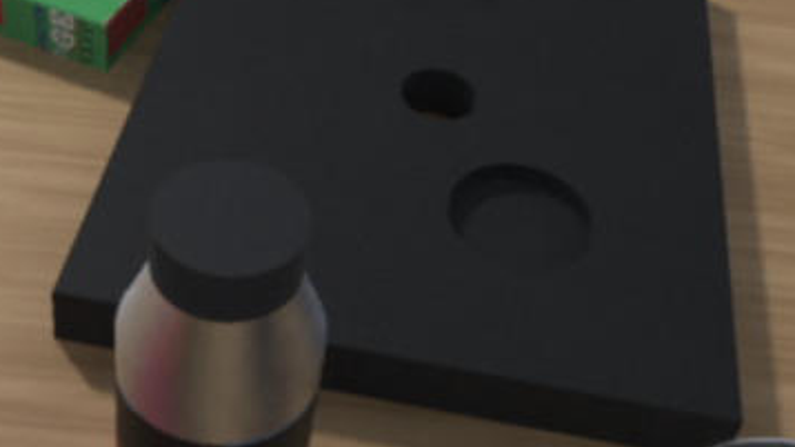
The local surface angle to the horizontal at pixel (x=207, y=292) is 90°.
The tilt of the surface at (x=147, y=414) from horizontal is 89°.
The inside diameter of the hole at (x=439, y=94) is 2.5 centimeters.
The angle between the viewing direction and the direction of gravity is 44°.
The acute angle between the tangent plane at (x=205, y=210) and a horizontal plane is 0°.
